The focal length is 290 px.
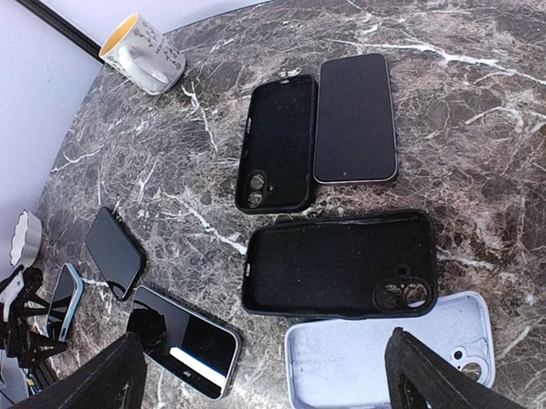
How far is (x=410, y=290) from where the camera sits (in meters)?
0.18

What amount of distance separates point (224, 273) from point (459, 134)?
0.797ft

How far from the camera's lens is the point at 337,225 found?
8.70 inches

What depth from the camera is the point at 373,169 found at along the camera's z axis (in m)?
0.22

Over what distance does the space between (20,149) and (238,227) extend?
2.301 feet

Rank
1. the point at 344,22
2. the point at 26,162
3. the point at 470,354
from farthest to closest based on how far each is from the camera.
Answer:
the point at 26,162, the point at 344,22, the point at 470,354

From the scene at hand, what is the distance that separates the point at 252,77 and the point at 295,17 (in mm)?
115

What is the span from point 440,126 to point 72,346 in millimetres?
558

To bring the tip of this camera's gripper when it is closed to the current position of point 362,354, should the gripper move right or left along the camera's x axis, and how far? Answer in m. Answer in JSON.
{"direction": "right", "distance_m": 0.070}

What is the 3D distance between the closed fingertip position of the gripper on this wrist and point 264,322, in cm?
14.6

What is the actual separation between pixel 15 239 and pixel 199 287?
1.999 ft

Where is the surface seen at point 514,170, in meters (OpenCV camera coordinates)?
(0.195, -0.027, 0.170)

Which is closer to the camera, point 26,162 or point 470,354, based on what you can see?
point 470,354

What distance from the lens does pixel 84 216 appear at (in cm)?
43.8

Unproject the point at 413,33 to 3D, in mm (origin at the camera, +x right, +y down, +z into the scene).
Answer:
(161, -186, 251)

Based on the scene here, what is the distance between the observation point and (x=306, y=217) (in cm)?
24.6

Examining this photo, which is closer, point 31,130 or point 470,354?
point 470,354

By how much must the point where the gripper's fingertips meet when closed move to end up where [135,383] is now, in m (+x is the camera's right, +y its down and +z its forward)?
(-0.048, 0.013, -0.008)

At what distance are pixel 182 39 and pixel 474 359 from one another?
2.012 ft

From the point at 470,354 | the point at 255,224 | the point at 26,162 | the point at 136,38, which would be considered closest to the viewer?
the point at 470,354

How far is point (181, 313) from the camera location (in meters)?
0.27

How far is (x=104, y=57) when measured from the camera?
1.123 ft

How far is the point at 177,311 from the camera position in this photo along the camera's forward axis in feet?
0.89

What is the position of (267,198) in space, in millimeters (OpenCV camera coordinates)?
(2, -6, 266)

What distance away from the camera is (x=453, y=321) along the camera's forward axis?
0.16 metres

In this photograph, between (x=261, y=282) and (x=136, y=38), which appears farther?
(x=136, y=38)

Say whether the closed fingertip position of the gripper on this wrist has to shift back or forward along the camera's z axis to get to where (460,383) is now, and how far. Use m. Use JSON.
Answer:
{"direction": "back", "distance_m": 0.039}
